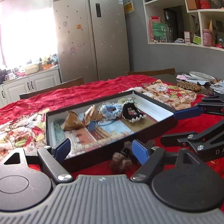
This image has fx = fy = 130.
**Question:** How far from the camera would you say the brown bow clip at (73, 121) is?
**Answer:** 319 millimetres.

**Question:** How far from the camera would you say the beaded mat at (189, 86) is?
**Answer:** 617 millimetres.

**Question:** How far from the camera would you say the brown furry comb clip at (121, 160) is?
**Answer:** 195 millimetres.

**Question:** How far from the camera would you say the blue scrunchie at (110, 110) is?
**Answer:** 358 millimetres.

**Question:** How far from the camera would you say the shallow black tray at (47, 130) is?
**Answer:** 281 millimetres.

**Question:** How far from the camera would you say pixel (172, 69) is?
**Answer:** 988 millimetres.

